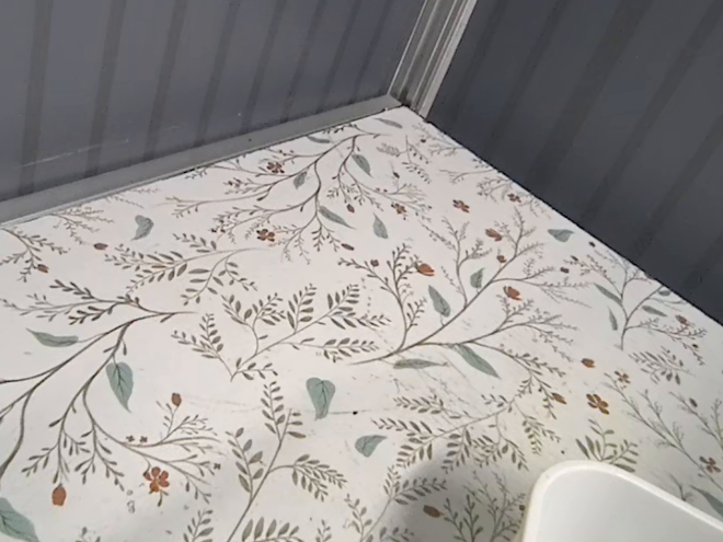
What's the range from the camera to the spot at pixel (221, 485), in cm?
36.7cm.

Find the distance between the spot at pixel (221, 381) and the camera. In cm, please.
41.8cm.

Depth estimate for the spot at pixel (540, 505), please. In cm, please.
34.8cm.

